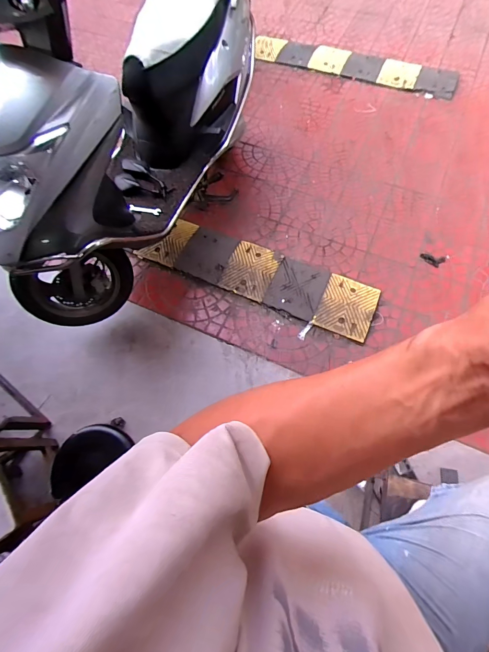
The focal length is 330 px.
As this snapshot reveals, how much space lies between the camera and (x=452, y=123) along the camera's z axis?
2033 mm

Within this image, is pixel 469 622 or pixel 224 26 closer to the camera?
pixel 469 622

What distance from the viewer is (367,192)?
187.1 cm

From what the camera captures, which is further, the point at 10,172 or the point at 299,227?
the point at 299,227

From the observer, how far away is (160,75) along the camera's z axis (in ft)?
4.117

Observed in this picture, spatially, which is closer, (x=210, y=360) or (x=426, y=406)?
(x=426, y=406)

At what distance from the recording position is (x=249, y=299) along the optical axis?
5.259ft

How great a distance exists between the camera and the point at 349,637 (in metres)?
0.214

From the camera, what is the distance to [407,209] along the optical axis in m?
1.815

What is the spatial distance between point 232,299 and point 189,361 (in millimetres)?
358

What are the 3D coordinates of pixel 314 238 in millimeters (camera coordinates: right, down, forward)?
(371, -459, 1757)

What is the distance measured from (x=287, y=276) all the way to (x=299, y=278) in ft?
0.199

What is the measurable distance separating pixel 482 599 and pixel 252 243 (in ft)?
5.023

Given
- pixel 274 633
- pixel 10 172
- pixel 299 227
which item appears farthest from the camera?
pixel 299 227

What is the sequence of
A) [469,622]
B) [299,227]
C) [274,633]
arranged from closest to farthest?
[274,633]
[469,622]
[299,227]

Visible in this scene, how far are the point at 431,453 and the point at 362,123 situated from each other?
6.316 feet

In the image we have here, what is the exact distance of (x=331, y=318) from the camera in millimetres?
1534

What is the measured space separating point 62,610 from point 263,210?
1.900m

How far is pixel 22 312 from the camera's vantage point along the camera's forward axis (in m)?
1.621

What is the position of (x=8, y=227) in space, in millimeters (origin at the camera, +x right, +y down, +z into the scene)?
(-754, -316, 1064)

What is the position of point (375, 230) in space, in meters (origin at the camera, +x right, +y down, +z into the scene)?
(0.692, -0.505, 1.756)

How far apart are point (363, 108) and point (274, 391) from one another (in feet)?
8.144

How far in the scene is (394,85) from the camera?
2233mm
